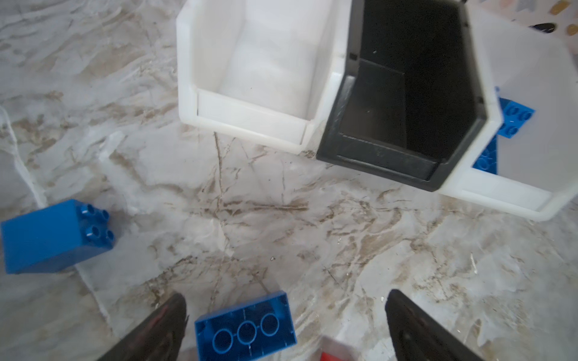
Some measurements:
Prompt: Assuming the fingertips can cover 30 cm in a straight line, is the blue cube lego at column 55, row 236 close enough for them to reach?
(1) Yes
(2) No
Response: 1

Prompt: Is the upside-down blue lego at column 245, row 327 found to the left or right of the blue cube lego at column 55, row 236 in this wrist-cam image?
(1) right
(2) left
Response: 1

Prompt: The upside-down blue lego at column 245, row 327 doesn't move. Which direction in the frame, up or down, does the blue cube lego at column 55, row 236 have to travel to reach it?
(1) up
(2) down
Response: 2

